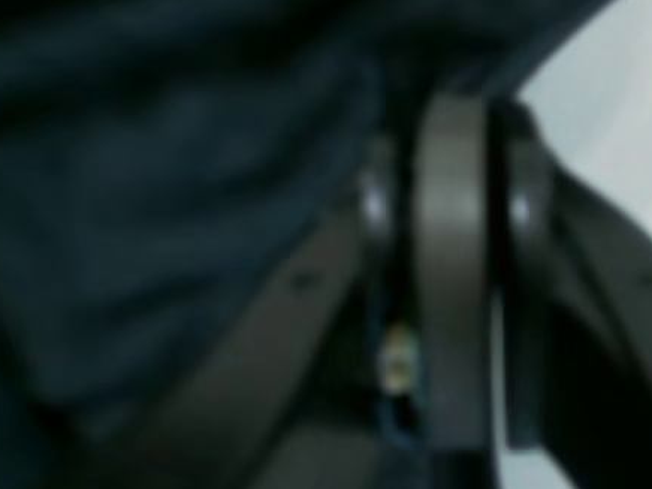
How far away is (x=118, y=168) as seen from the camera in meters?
0.137

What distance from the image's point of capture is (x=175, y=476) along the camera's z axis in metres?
0.064

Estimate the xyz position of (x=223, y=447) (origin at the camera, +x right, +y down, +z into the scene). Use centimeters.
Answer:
(-0.7, 1.6, 6.7)

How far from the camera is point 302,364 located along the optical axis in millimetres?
76

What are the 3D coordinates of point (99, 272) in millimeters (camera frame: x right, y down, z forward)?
(-35, 4, 141)

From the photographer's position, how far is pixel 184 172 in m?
0.136

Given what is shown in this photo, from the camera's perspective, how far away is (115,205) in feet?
0.454

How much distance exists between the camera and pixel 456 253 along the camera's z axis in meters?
0.091

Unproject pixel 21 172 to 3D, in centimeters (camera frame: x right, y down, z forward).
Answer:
(-4.6, -1.1, 13.8)

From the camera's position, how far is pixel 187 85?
133 millimetres

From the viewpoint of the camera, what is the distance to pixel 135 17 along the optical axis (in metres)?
0.130

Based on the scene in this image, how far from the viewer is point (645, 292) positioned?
7.9 centimetres
